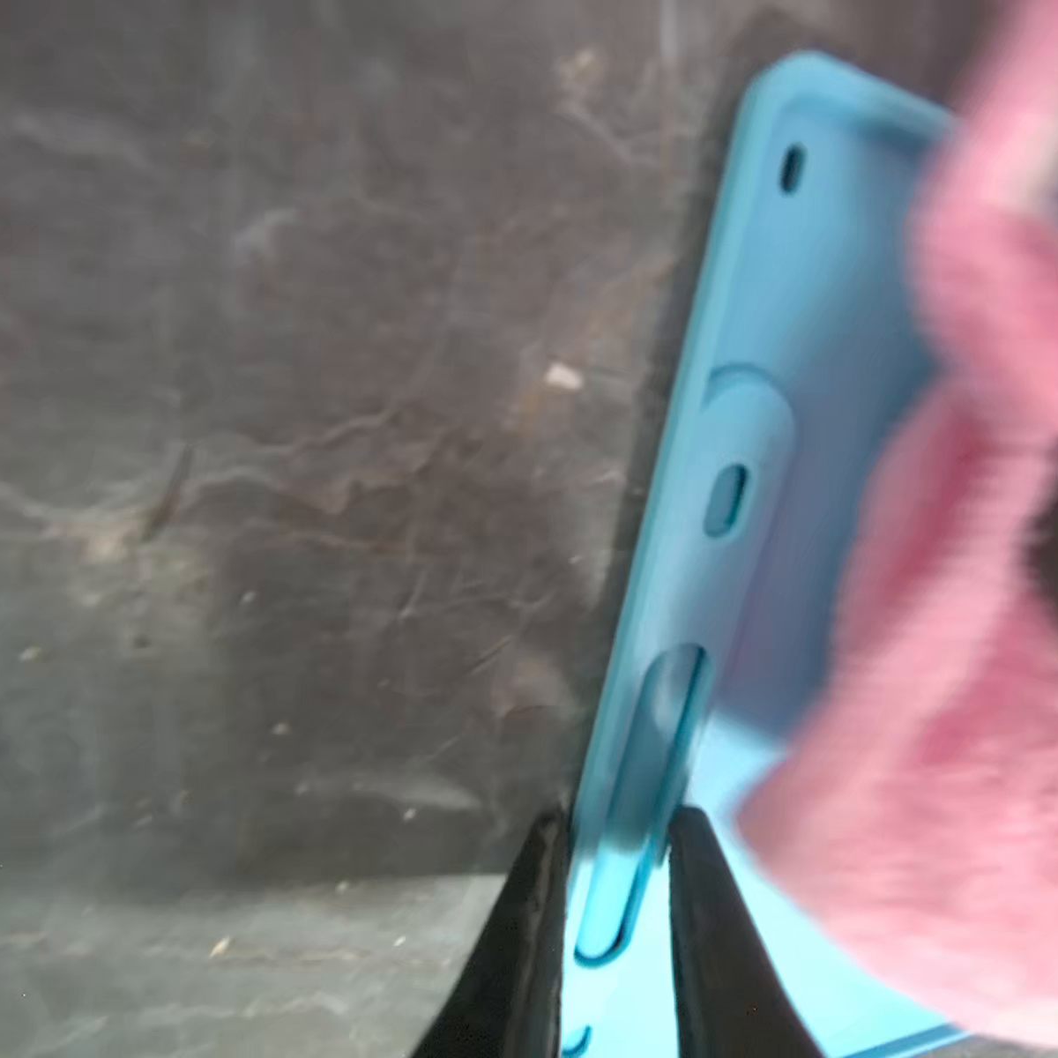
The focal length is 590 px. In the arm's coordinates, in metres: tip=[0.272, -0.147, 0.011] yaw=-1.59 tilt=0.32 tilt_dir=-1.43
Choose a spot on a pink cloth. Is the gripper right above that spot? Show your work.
Pink cloth: at (987, 909)
Going straight down, the gripper lands at: (606, 851)
Offset right in the picture: about 0.042 m
Offset up in the picture: about 0.011 m (measured in the arm's xy plane; from this camera angle, the point appears below the landing spot)
Picture right, in the arm's axes = (cos(yaw), sin(yaw)) = (cos(-1.59), sin(-1.59)) = (-0.019, -1.000)
Picture up, in the arm's axes = (-sin(yaw), cos(yaw)) = (1.000, -0.019)
Move = offset right * picture right + offset up * picture up = 0.042 * (-0.019, -1.000) + 0.011 * (1.000, -0.019) = (0.010, -0.042) m
New position = tip + move = (0.272, -0.147) + (0.010, -0.042) = (0.282, -0.189) m
Distance to move = sqrt(0.010^2 + (-0.042)^2) = 0.043 m
Lined up (within 0.02 m)? 0.043 >= 0.02, so no
